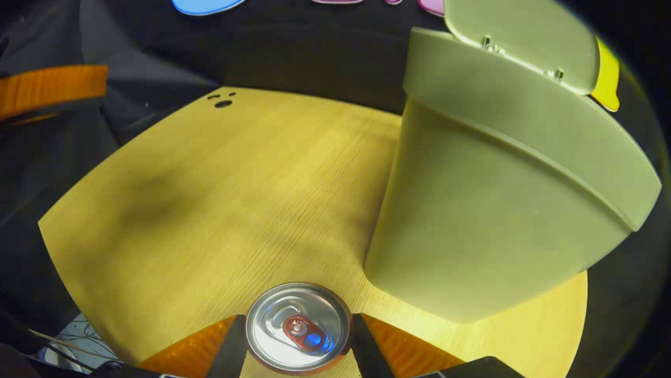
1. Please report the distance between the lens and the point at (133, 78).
61.3 centimetres
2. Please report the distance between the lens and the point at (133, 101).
67.3 centimetres
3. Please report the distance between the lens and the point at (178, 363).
6.4 centimetres
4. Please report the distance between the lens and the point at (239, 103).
63.7 centimetres
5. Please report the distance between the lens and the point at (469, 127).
9.6 centimetres
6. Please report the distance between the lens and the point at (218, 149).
45.7 centimetres
